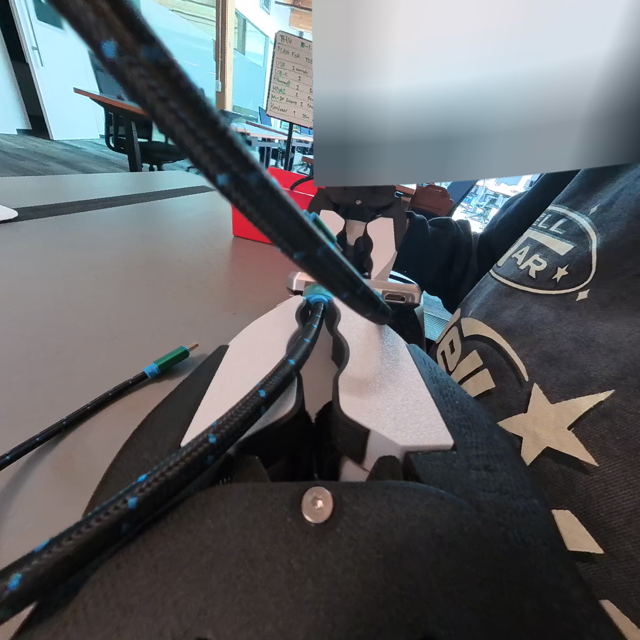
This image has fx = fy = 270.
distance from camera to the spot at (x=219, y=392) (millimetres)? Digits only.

77

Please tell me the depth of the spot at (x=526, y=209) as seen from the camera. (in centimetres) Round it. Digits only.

30

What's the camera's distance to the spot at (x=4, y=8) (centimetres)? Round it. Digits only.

291

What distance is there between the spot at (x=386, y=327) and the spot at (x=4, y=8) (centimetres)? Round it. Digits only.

558

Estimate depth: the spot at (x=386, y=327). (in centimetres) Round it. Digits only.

10

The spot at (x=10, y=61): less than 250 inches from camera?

yes

